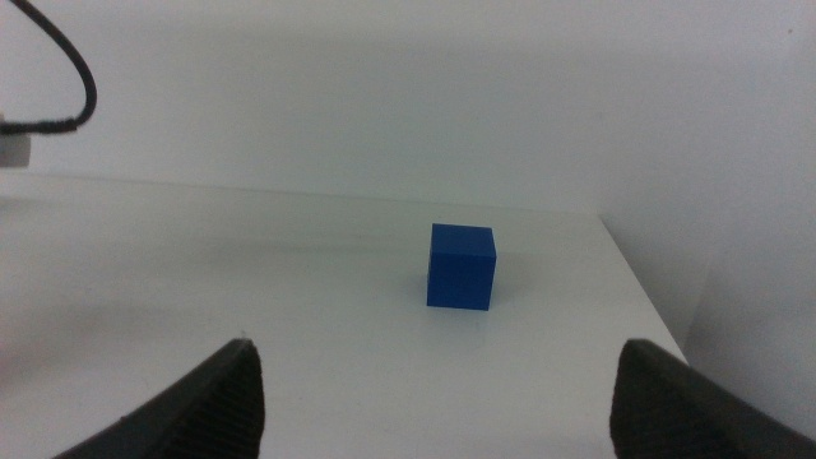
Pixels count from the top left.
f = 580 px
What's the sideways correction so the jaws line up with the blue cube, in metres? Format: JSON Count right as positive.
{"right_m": 0.035}
